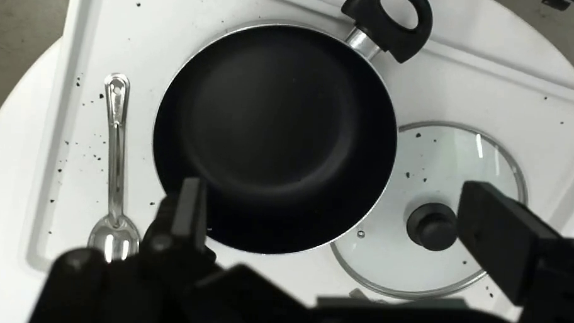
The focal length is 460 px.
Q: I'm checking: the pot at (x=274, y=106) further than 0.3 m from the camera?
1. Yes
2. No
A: 1.
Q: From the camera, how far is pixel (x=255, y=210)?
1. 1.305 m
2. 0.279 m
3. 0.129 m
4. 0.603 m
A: 4.
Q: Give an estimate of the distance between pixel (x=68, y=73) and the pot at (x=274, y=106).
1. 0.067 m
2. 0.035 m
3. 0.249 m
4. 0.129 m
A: 3.
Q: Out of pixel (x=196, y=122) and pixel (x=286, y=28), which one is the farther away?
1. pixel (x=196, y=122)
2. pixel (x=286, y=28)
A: 1.
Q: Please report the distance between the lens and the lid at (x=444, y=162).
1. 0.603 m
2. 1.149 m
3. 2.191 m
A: 1.
